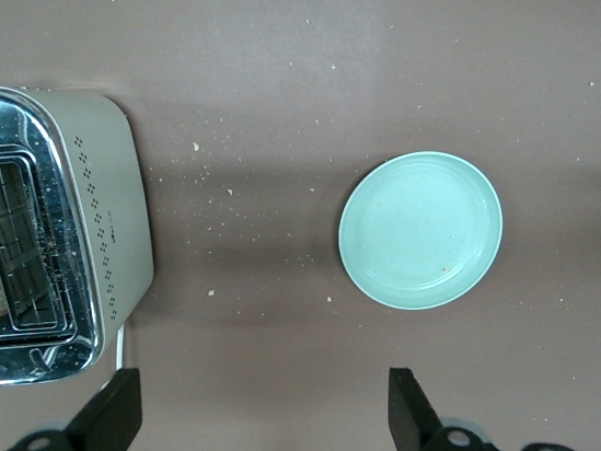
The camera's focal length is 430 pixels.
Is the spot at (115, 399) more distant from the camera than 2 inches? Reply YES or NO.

YES

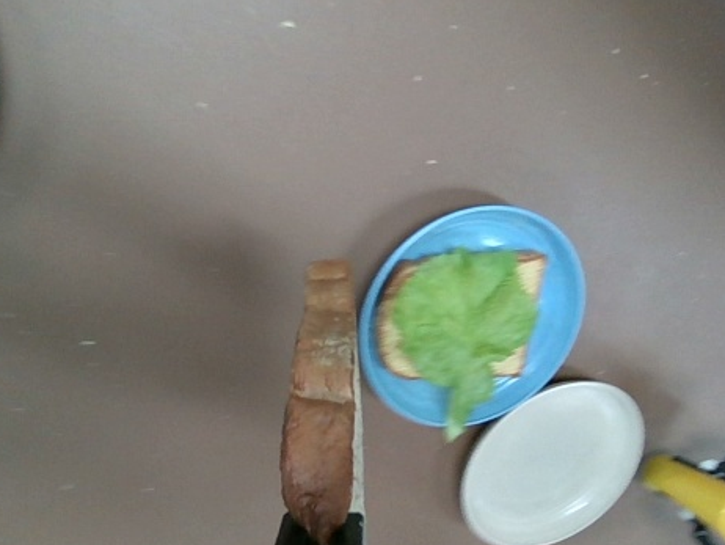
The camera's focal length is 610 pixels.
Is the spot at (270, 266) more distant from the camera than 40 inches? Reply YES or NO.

NO

